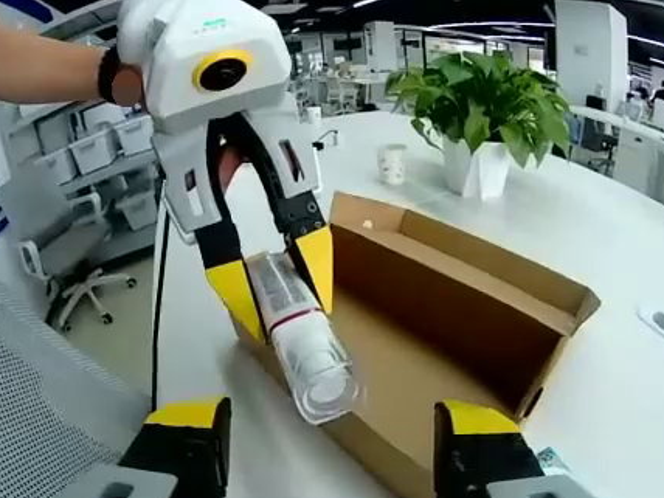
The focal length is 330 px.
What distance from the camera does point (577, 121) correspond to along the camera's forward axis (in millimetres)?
3032

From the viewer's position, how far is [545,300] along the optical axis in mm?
337

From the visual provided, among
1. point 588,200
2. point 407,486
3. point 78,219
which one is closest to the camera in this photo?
point 407,486

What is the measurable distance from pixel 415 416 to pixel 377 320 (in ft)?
0.42

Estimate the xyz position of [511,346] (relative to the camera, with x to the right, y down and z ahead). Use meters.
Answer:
(0.156, 0.085, 0.245)

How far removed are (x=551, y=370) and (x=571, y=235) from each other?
432 mm

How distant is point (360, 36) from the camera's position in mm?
5608

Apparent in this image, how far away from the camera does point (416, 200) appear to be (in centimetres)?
63.7

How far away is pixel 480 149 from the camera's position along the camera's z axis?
1.828 ft

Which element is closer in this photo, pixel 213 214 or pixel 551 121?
pixel 213 214

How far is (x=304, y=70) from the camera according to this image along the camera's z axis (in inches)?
225.00

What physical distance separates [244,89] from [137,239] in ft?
7.92

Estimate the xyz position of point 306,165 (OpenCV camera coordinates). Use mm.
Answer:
(-14, -47, 178)

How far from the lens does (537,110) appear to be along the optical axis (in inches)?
18.57

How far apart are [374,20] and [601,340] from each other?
22.503 feet

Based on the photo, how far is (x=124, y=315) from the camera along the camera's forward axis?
157.3cm

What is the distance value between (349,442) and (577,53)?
5812 mm

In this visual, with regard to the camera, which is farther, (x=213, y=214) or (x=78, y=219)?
(x=78, y=219)

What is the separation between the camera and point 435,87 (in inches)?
21.24

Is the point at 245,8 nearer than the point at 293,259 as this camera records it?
Yes

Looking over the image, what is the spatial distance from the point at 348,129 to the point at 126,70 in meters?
1.23

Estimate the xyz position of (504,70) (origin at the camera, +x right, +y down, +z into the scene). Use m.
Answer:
(0.307, -0.317, 0.460)

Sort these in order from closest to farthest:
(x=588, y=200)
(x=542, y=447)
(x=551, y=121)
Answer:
(x=542, y=447)
(x=551, y=121)
(x=588, y=200)
